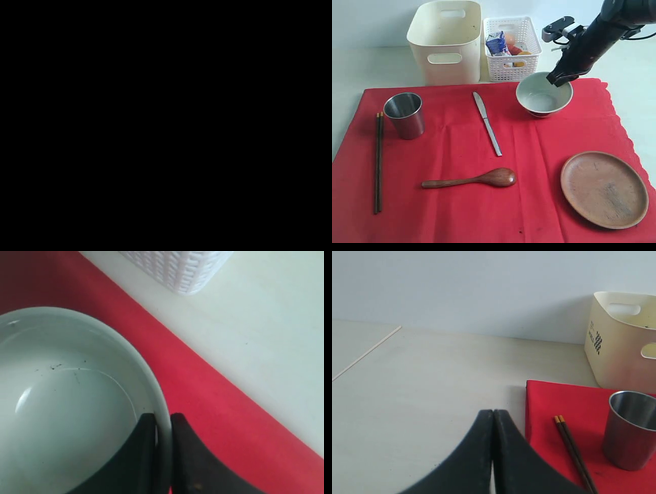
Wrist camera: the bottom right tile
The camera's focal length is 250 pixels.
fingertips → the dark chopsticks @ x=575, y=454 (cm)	25.5
